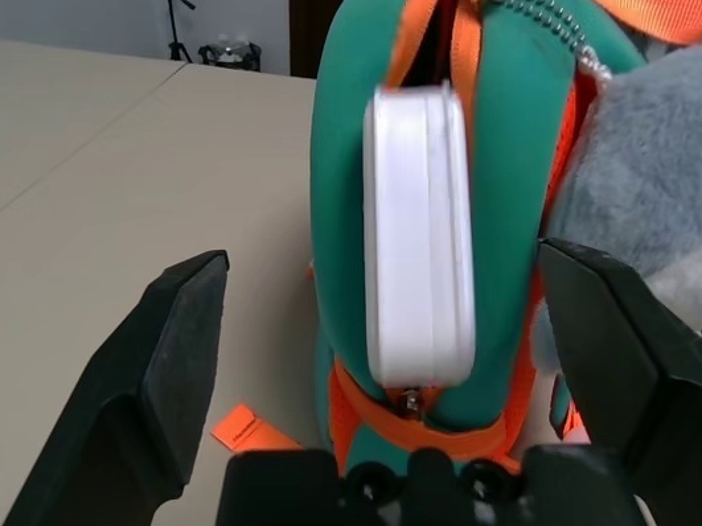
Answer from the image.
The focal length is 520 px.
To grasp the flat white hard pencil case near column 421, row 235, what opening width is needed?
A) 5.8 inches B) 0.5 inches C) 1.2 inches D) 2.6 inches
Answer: C)
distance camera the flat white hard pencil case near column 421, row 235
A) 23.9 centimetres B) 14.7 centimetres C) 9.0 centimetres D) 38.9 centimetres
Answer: B)
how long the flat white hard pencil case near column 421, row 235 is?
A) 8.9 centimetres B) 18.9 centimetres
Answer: A)
